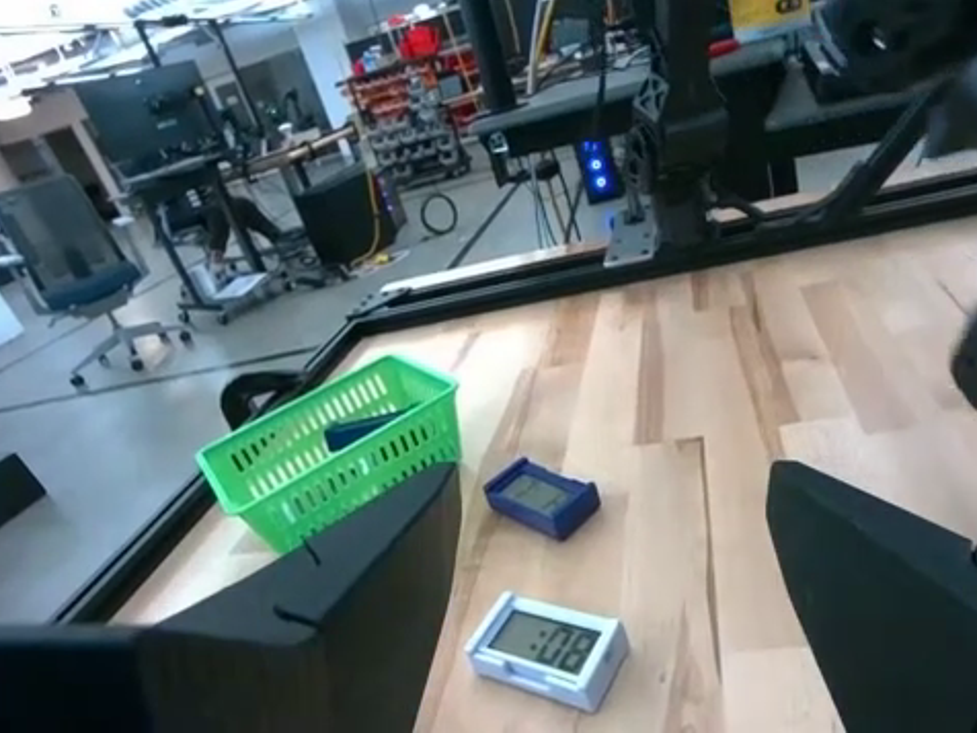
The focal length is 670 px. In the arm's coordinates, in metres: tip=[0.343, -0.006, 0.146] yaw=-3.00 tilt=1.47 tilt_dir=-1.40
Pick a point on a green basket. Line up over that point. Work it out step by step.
Green basket: at (290, 485)
Where the gripper would land: below the image
Error right in the image: about -0.198 m
Error up in the image: about 0.215 m
Image right, in the arm's axes = (cos(yaw), sin(yaw)) = (cos(-3.00), sin(-3.00)) = (-0.990, -0.141)
Image up, in the arm's axes = (-sin(yaw), cos(yaw)) = (0.141, -0.990)
Move = error right * image right + error up * image up = -0.198 * (-0.990, -0.141) + 0.215 * (0.141, -0.990) = (0.226, -0.185) m
New position = tip + move = (0.343, -0.006) + (0.226, -0.185) = (0.569, -0.191) m
Length of the move = sqrt(0.226^2 + (-0.185)^2) = 0.292 m
Lined up to begin with (within 0.02 m)? 0.292 >= 0.02, so no
